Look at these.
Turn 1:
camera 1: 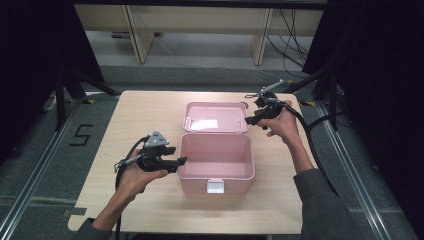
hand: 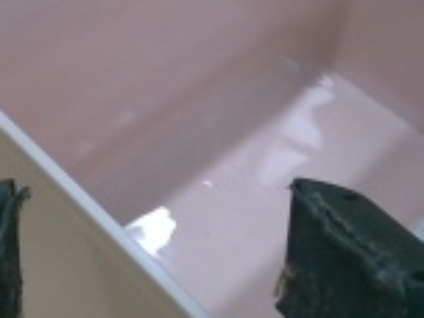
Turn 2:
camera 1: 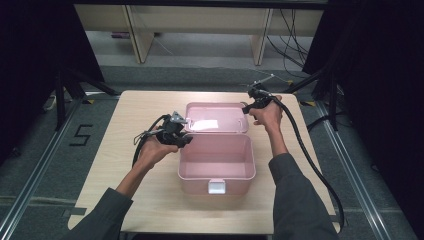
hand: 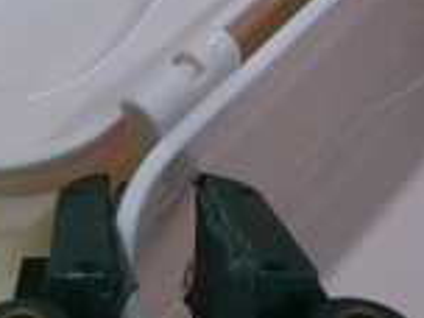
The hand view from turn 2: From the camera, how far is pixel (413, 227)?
From the look of it, pixel (413, 227) is 23.1 centimetres from the camera.
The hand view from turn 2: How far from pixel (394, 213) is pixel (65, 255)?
The straight-line distance between pixel (65, 255) and pixel (394, 213) is 17.5 centimetres.
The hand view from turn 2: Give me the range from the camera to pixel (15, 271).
The z-distance from the camera to pixel (15, 271) is 20.5 centimetres.
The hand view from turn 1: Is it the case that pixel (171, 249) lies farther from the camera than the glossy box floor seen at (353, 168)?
No.
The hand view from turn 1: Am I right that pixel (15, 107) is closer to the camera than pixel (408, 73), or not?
Yes.
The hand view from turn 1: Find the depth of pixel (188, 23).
The picture puts pixel (188, 23) at a depth of 24.8 centimetres.
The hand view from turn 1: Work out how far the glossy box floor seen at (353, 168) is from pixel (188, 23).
Straight-line distance, the glossy box floor seen at (353, 168) to pixel (188, 23): 10.8 centimetres.
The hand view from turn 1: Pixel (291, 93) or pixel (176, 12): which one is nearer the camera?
Of pixel (176, 12) and pixel (291, 93), the one nearer the lens is pixel (176, 12).
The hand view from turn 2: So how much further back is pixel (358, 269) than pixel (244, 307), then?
How much farther pixel (358, 269) is than pixel (244, 307) from the camera: 14.0 centimetres.
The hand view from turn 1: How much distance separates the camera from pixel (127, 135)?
Pixel (127, 135) is at a depth of 26.2 centimetres.
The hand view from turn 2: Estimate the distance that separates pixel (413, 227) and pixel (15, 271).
The real-world distance between pixel (413, 227) and pixel (15, 271) is approximately 14.4 centimetres.
